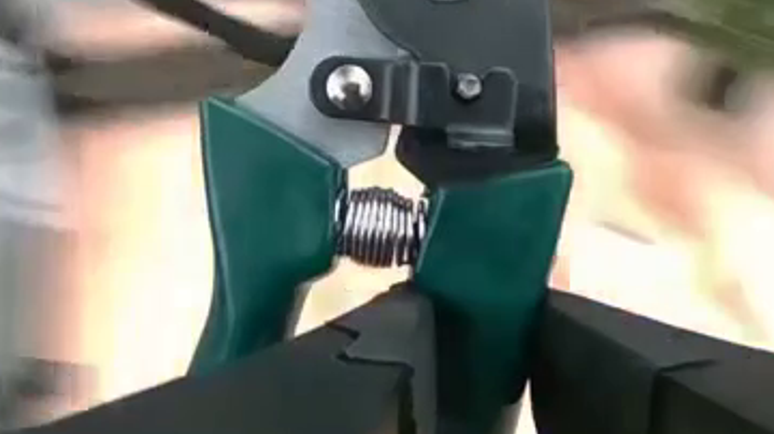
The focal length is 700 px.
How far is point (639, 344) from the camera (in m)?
0.069
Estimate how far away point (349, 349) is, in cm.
6.7
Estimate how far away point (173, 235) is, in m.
0.573
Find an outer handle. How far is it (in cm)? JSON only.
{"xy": [274, 181], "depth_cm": 10.1}
